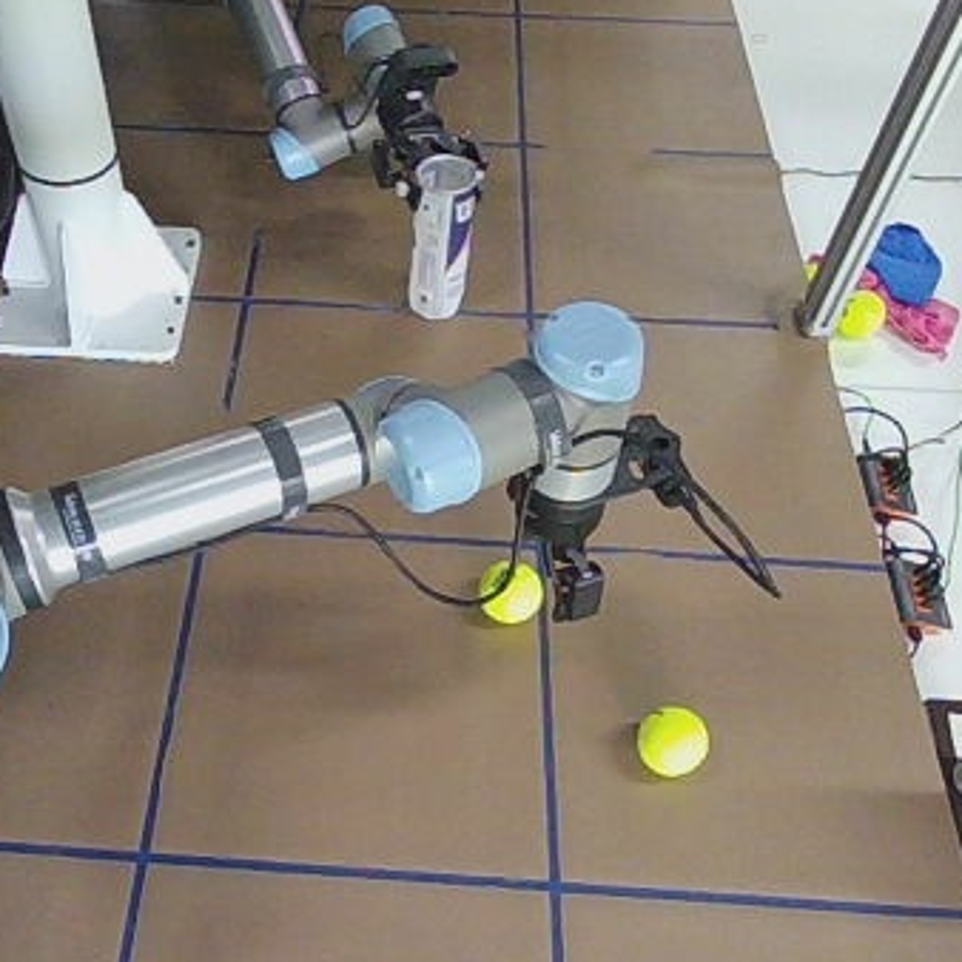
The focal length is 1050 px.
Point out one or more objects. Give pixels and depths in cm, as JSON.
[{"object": "Wilson tennis ball can", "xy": [448, 183], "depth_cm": 134.5}, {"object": "blue cloth", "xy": [909, 266], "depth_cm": 164.8}, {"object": "pink cloth", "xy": [932, 325], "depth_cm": 157.7}]
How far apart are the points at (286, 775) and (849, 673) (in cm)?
61.7
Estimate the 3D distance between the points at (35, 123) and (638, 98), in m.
1.06
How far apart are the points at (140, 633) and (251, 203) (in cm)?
76.6
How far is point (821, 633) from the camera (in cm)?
116.5
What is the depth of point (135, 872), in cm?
101.3
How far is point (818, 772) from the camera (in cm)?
107.3
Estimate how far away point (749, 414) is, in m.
1.36
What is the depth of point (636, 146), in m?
1.70
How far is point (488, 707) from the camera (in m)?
1.12
